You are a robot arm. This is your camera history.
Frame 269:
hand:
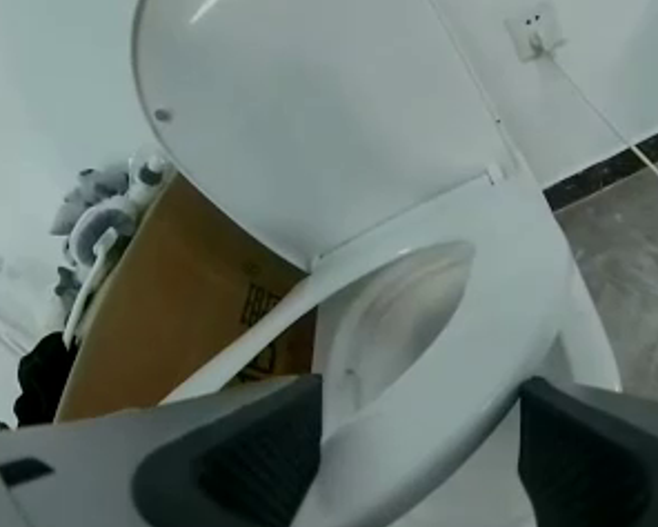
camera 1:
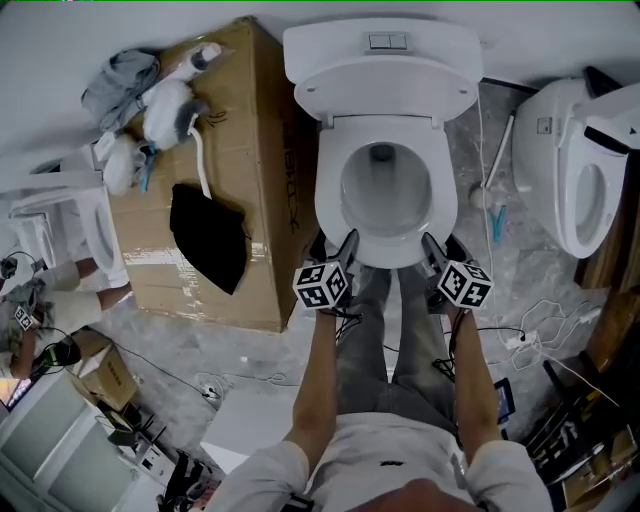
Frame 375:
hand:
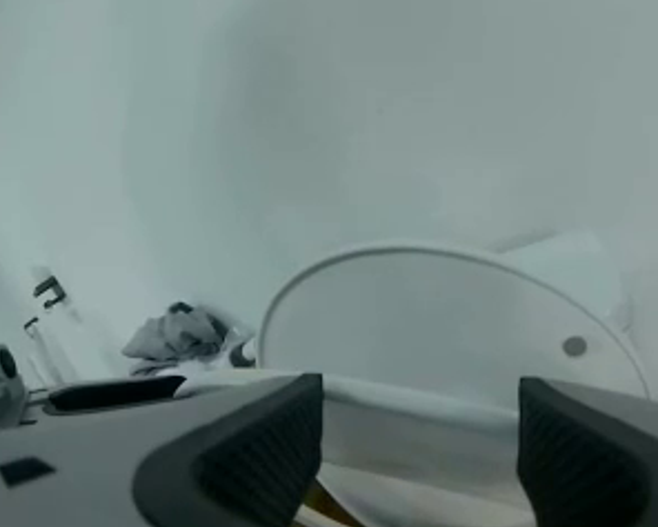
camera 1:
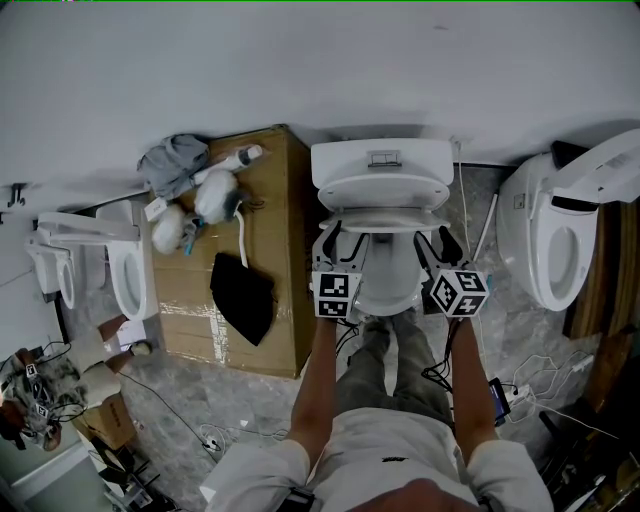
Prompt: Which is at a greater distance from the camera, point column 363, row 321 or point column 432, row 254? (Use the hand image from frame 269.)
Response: point column 363, row 321

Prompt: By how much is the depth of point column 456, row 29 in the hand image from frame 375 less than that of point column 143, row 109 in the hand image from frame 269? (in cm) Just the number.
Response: 9.1

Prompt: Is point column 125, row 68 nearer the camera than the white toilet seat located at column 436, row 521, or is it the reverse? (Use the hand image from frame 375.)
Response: white toilet seat located at column 436, row 521

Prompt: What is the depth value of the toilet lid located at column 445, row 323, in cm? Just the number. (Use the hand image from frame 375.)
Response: 21.0

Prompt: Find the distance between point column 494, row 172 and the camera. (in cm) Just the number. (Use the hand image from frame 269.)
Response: 34.4

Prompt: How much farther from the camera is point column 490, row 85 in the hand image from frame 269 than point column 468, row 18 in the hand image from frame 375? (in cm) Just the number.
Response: 21.6

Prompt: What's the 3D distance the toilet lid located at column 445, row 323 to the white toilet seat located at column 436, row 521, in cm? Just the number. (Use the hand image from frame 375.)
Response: 29.2

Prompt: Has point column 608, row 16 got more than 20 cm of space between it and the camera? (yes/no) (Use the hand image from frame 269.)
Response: Yes

